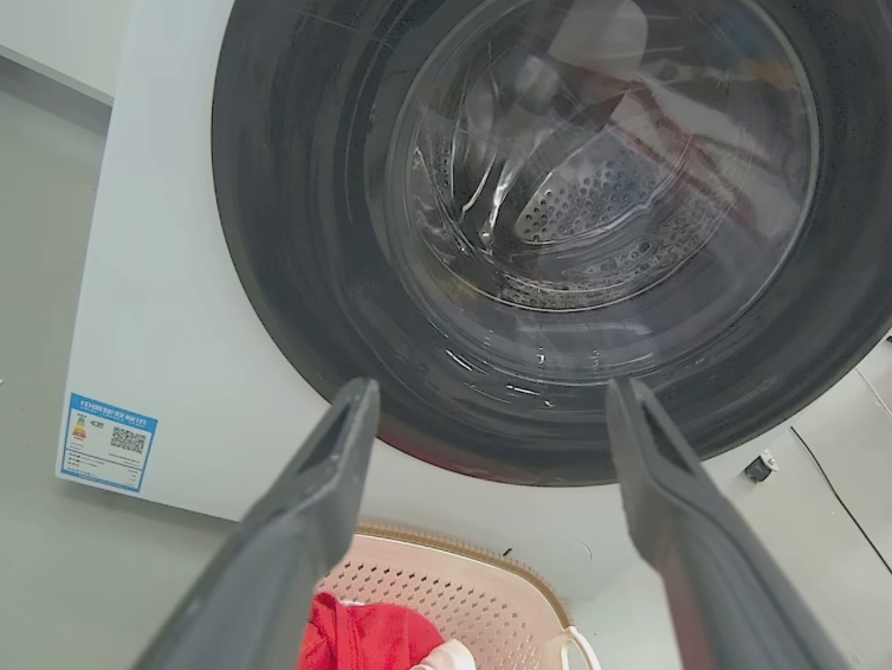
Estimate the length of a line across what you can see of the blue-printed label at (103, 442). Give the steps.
Actual size ≈ 7.4 cm
Opposite edges: (65, 432), (148, 454)
Size in the image = √((148 − 65)² + (454 − 432)²) = 86 px
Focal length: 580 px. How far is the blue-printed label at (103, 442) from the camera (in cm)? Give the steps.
Depth = focal length × actual size / size in the image = 580 × 7.4 / 86 = 49.9 cm
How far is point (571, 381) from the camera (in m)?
0.495
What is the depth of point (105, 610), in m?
0.488
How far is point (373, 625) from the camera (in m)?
0.530
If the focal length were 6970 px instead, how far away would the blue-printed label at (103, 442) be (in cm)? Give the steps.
Depth = focal length × actual size / size in the image = 6970 × 7.4 / 86 = 599.7 cm
